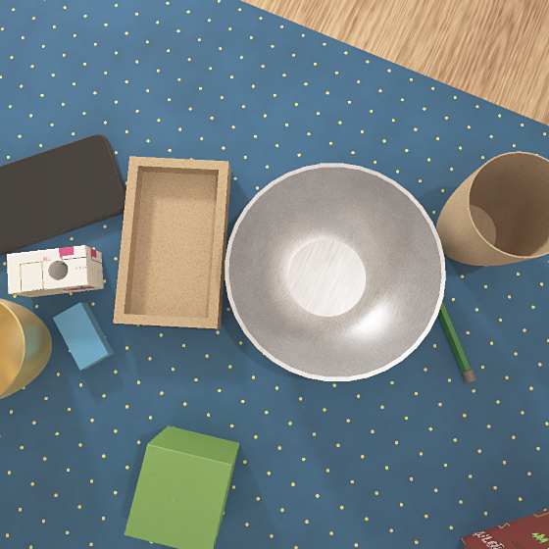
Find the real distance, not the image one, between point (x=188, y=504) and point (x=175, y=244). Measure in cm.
approx. 19.9 centimetres

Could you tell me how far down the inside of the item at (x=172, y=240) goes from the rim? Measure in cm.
approx. 1.4 centimetres

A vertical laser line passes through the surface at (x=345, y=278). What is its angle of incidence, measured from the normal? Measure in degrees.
approx. 0 deg

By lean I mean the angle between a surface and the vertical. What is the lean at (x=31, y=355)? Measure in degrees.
approx. 3 deg

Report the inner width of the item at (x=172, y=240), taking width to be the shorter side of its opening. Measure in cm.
approx. 6.8 centimetres

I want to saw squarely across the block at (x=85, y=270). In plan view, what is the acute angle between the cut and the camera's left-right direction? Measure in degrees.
approx. 84 deg

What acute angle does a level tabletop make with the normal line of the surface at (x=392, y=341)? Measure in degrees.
approx. 27 deg

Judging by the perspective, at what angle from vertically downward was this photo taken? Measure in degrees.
approx. 7 deg

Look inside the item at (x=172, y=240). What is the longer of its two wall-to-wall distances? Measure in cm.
approx. 12.4 centimetres

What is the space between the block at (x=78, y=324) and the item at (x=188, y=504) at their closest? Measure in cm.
approx. 7.6 centimetres

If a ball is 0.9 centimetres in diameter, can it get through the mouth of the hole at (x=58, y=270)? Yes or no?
yes

